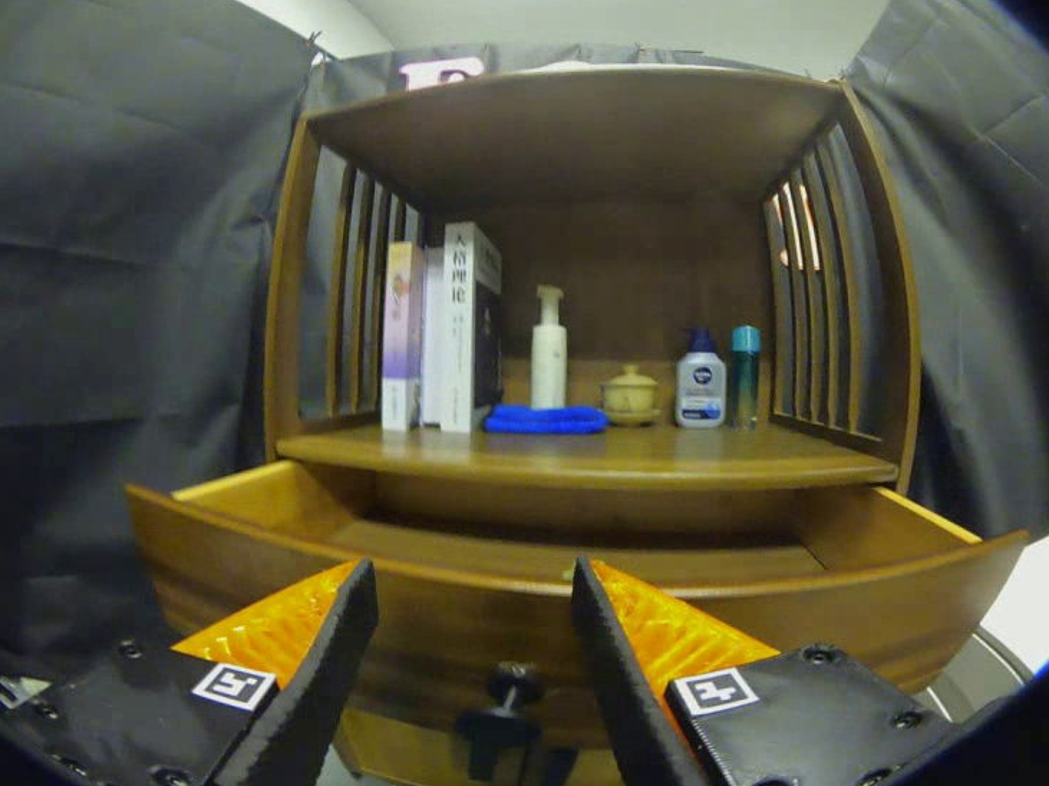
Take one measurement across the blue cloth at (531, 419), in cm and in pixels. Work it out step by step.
Actual size ≈ 13.8 cm
Edges: (485, 419), (607, 421)
Apparent size = sqrt((607 - 485)^2 + (421 - 419)^2) = 122 px
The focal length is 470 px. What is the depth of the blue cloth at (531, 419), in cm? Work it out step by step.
Distance from the camera = focal length * actual size / apparent size = 470 * 13.8 / 122 = 53.2 cm
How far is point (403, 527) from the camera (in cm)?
48.9
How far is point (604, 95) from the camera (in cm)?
36.8
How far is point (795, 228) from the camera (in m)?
0.48
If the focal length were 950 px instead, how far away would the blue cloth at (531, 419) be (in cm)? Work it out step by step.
Distance from the camera = focal length * actual size / apparent size = 950 * 13.8 / 122 = 107.5 cm
